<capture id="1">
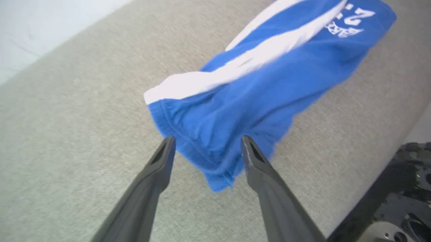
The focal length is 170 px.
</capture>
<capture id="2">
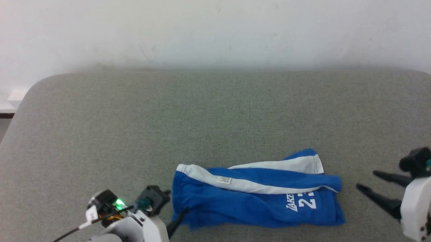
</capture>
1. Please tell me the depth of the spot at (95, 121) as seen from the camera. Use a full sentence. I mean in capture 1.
The distance from the camera to the spot at (95, 121) is 7.6 inches.
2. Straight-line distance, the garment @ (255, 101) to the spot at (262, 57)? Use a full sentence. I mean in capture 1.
As the crow flies, the garment @ (255, 101) to the spot at (262, 57) is 1.9 inches.
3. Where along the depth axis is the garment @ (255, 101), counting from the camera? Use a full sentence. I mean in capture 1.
The garment @ (255, 101) lies at roughly 5.8 inches from the camera.
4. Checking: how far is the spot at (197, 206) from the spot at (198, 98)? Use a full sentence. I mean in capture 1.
The straight-line distance between the spot at (197, 206) and the spot at (198, 98) is 4.1 inches.
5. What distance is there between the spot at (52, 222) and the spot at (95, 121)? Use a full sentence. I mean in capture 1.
The distance of the spot at (52, 222) from the spot at (95, 121) is about 4.4 inches.
